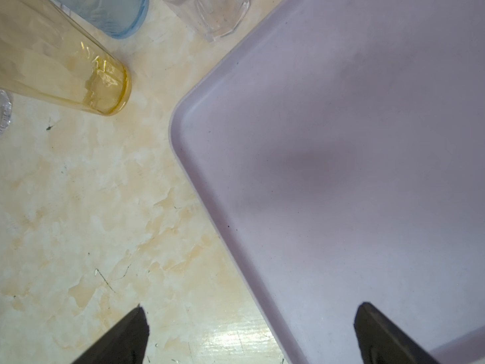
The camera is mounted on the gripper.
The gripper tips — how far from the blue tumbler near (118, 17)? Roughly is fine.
Approx. 284mm.
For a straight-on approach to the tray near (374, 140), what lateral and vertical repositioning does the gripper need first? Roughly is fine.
Right by 94mm, up by 43mm.
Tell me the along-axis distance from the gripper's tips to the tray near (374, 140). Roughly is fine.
Approx. 101mm.
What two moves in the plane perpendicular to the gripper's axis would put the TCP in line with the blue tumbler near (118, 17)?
Left by 132mm, up by 131mm.
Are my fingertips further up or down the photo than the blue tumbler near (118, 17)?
Down.
